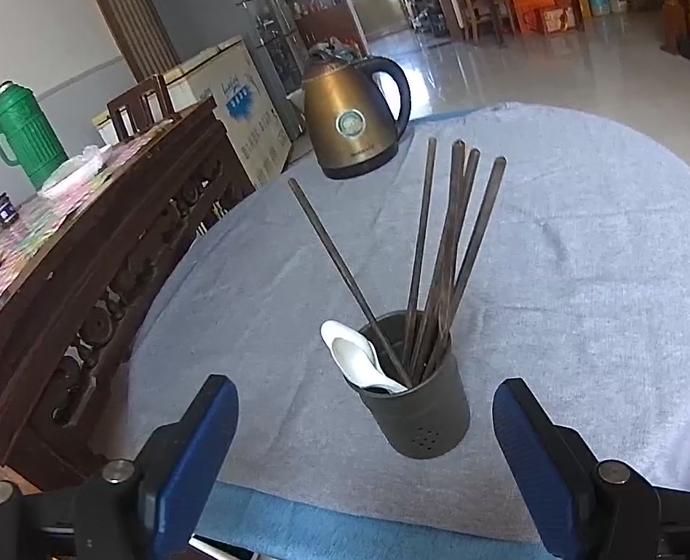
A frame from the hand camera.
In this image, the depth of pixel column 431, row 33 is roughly 174 inches.
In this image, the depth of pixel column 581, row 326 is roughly 15 inches.
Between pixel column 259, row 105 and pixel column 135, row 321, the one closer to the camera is pixel column 135, row 321.
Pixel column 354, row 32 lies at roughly 165 inches from the camera.
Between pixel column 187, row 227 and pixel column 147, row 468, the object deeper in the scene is pixel column 187, row 227.
